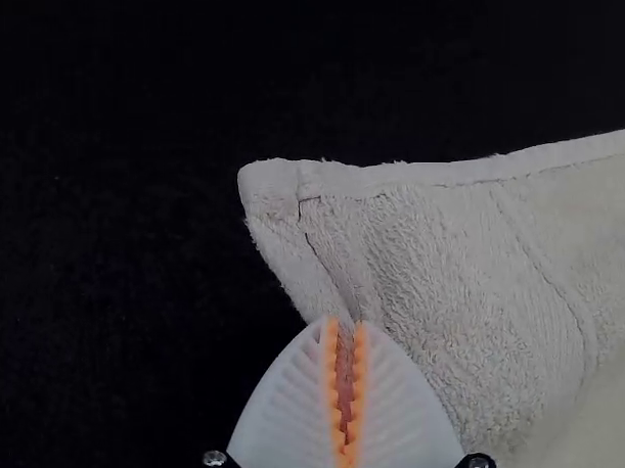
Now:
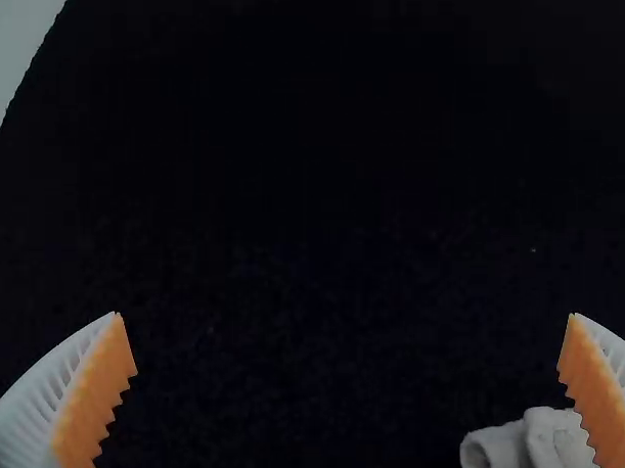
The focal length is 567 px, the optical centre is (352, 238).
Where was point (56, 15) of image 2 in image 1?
out of view
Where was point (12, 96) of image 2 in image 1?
out of view
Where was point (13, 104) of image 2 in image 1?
out of view
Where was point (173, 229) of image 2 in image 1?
out of view
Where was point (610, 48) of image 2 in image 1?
out of view
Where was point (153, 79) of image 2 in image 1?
out of view
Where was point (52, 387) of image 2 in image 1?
on the gripper
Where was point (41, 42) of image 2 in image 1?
out of view
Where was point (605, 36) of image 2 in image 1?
out of view
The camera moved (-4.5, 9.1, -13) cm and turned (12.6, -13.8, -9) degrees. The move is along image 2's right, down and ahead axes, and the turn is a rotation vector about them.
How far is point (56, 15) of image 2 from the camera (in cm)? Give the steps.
Same point in image 1: out of view, so can't triangulate
Depth ~ 37.1 cm
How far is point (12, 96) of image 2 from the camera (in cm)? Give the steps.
Same point in image 1: out of view, so can't triangulate
Depth ~ 30.7 cm
